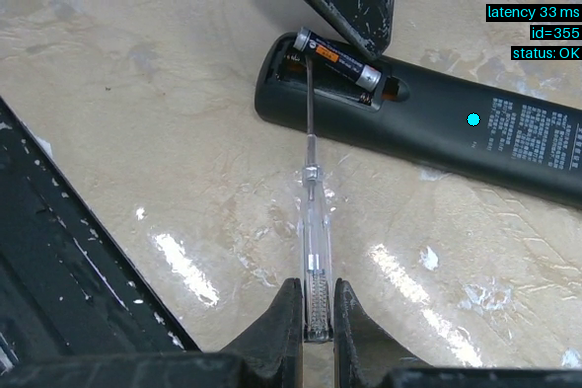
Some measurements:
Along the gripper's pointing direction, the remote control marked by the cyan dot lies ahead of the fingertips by 7.6 cm.
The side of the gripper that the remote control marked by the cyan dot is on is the right.
